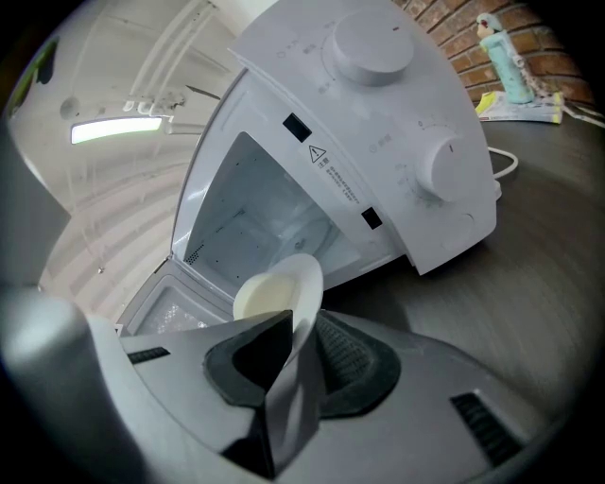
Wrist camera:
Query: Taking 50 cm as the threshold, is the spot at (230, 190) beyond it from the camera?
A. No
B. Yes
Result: A
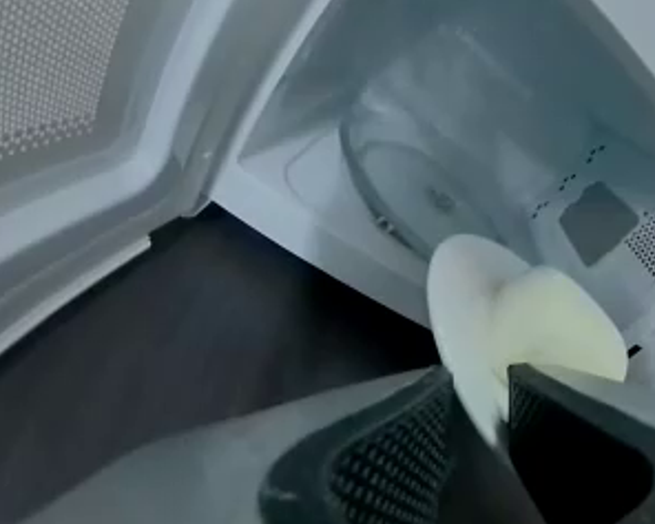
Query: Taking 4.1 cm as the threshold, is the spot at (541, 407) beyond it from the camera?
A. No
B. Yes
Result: B
